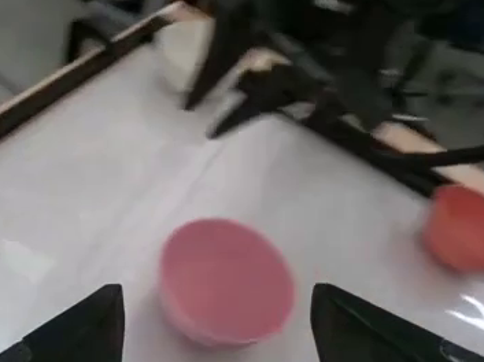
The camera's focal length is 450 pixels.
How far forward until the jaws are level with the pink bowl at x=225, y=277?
14.9 in along the approach axis.
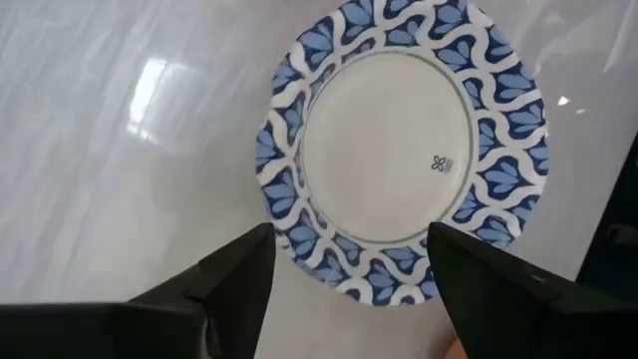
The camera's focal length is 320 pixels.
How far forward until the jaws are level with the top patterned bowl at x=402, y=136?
5.0 in along the approach axis.
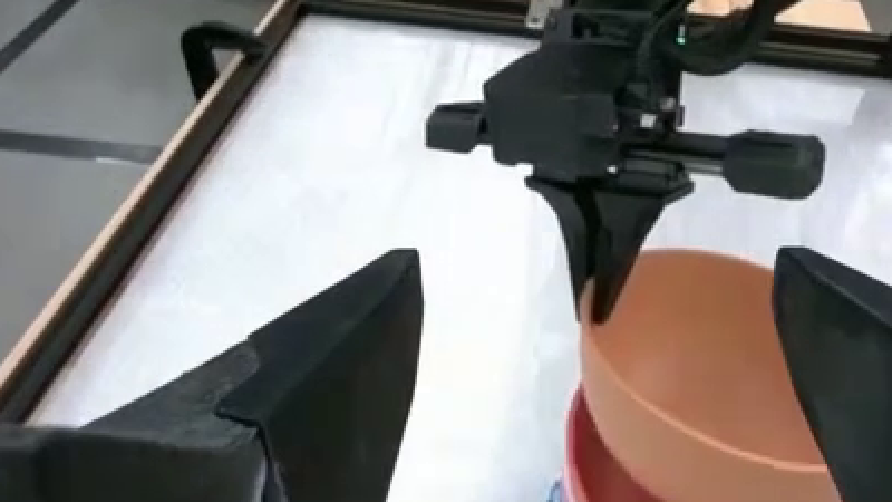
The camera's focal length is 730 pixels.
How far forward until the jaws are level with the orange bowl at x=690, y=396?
8.6 in along the approach axis.
